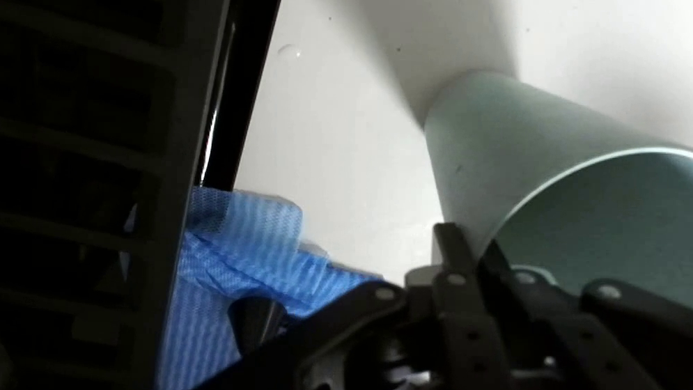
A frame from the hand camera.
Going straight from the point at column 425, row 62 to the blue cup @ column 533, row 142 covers 0.100 meters.
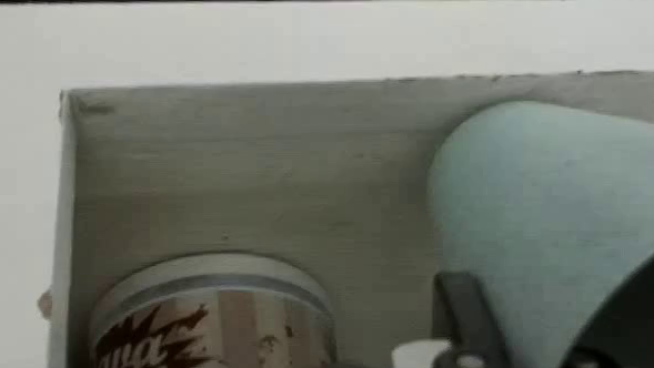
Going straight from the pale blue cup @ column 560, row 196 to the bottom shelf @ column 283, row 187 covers 0.119 meters.
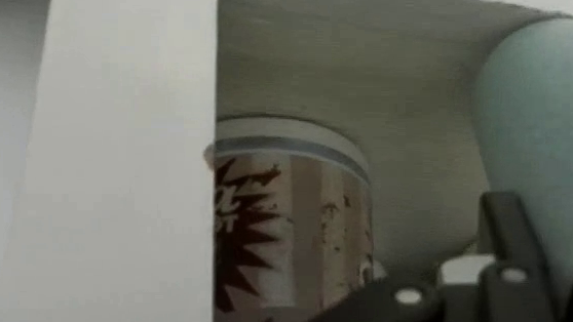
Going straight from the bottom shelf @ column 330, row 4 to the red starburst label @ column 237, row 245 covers 0.085 meters.
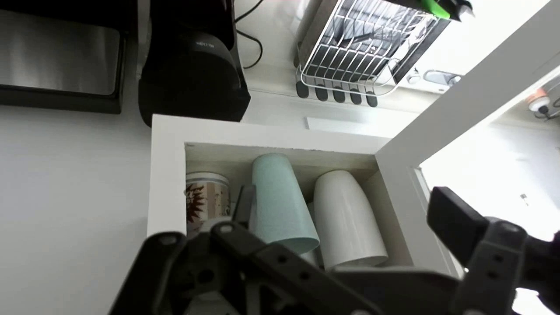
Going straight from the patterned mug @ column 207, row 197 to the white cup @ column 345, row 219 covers 0.204 meters.
